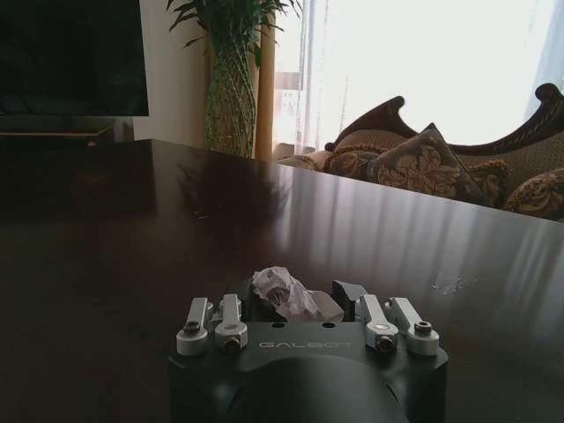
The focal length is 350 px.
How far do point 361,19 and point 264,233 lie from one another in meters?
2.272

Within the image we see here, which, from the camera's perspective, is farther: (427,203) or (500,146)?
(500,146)

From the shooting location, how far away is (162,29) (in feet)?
7.915

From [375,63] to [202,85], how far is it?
1.383 metres

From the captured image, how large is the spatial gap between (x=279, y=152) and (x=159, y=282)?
8.575 ft

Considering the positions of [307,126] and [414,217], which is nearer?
[414,217]

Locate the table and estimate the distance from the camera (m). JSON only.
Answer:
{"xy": [133, 230], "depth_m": 0.304}

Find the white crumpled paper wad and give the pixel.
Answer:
[279,285]

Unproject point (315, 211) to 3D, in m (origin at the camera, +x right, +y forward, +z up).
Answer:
(0.038, 0.361, 0.003)

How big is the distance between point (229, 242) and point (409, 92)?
212.8cm

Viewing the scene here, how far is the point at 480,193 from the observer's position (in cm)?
122.8

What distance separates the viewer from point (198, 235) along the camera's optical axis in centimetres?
30.2

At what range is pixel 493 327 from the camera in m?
0.204

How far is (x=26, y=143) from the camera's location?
1.944 meters

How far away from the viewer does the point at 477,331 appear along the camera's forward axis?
199 mm

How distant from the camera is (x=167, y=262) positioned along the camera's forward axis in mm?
259

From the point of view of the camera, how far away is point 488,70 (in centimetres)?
183.4

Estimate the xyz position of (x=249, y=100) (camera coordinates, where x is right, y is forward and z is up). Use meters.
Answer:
(-0.167, 2.008, 0.659)

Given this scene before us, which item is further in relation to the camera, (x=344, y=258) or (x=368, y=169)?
(x=368, y=169)
